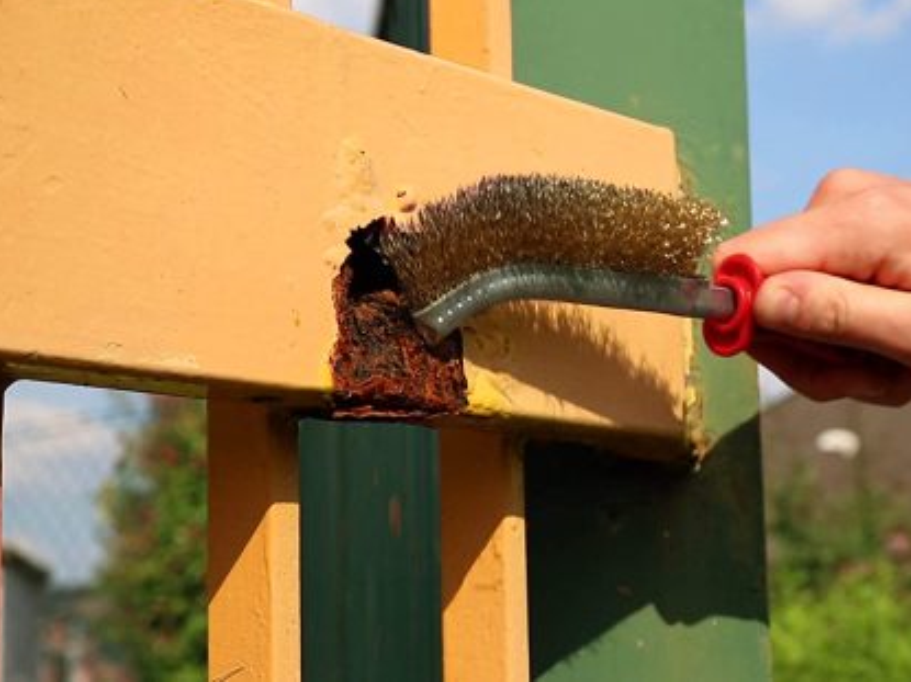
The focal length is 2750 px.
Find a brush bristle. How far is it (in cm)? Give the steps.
Pixel: (547, 233)
Endpoints: (380, 246), (723, 220)
Size in pixels = √((723 - 380)² + (246 - 220)²) = 344 px
True size ≈ 13.6 cm
Distance = focal length · true size / size in pixels = 2750 · 13.6 / 344 = 108.7 cm
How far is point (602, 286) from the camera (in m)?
1.108
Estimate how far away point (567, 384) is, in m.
1.130
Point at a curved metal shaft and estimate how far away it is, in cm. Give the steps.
Pixel: (574, 292)
Endpoints: (413, 314), (732, 292)
Size in pixels = √((732 - 413)² + (314 - 292)²) = 320 px
True size ≈ 12.8 cm
Distance = focal length · true size / size in pixels = 2750 · 12.8 / 320 = 110.0 cm
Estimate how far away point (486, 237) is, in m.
1.067
